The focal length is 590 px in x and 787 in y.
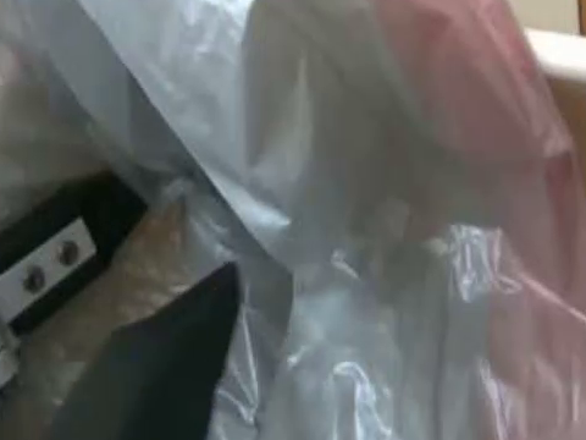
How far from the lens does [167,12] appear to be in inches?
4.26

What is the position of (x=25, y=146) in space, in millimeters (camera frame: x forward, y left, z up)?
(169, 68, 14)

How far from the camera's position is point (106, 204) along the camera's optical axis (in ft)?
0.598

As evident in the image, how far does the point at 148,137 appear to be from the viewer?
0.163m

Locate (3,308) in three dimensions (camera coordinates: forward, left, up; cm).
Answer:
(17.2, 7.5, -1.8)

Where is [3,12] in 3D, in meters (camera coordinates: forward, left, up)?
(0.150, 0.065, 0.036)

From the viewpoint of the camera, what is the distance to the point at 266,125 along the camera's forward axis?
0.107 metres

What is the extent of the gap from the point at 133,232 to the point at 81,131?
27mm

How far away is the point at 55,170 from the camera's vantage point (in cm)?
17.7

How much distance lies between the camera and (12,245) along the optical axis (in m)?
0.173

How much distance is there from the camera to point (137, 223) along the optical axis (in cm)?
18.7

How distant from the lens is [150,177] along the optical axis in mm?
180

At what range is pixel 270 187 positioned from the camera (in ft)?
0.359
